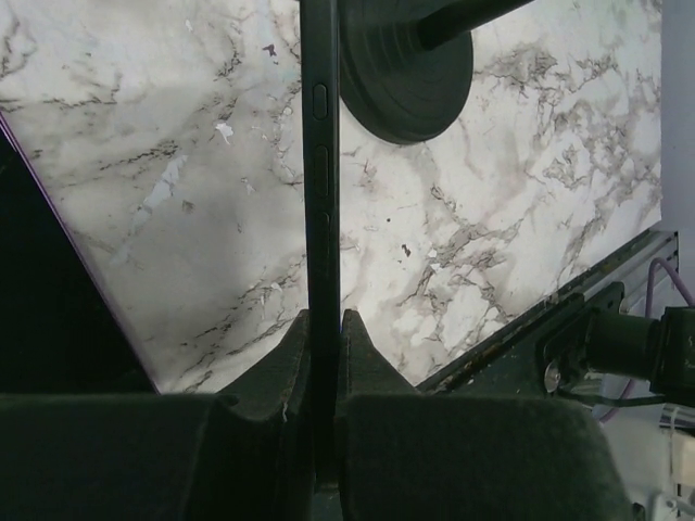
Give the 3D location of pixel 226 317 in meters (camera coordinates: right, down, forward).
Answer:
(-0.058, 0.024, 0.197)

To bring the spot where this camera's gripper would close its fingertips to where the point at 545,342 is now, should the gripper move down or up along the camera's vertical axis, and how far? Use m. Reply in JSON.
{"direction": "down", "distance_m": 0.052}

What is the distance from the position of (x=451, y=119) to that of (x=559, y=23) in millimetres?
209

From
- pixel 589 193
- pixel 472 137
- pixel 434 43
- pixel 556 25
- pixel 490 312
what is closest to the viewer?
pixel 434 43

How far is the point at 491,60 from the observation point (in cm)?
31.3

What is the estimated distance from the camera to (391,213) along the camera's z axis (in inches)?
10.22

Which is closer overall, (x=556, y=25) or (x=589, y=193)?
(x=556, y=25)

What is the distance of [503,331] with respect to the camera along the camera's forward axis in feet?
1.16

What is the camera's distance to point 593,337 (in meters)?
0.42

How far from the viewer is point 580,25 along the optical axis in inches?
15.70

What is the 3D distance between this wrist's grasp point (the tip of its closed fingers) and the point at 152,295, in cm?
8.0

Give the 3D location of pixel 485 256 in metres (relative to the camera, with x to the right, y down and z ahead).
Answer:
(0.104, -0.007, 0.328)

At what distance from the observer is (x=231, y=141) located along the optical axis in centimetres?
19.2

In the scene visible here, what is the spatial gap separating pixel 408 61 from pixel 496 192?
5.54 inches

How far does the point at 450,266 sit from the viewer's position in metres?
0.30

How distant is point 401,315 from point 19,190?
203 millimetres

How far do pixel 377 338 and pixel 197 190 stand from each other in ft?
0.45

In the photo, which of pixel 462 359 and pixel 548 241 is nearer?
pixel 462 359

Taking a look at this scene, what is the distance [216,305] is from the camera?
0.635 feet

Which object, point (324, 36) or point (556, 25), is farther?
point (556, 25)

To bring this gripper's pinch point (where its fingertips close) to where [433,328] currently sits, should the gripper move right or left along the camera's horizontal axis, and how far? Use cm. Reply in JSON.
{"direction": "right", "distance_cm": 6.4}

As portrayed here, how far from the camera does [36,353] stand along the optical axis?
0.479 ft

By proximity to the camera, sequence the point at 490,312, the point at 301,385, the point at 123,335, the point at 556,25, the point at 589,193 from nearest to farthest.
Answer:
the point at 301,385 → the point at 123,335 → the point at 490,312 → the point at 556,25 → the point at 589,193

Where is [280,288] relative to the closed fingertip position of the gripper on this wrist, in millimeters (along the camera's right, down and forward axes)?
(-29, -8, 65)

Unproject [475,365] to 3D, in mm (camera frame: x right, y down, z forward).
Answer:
(96, 77, 330)

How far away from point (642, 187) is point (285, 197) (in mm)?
529

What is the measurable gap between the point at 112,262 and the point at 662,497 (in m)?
0.87
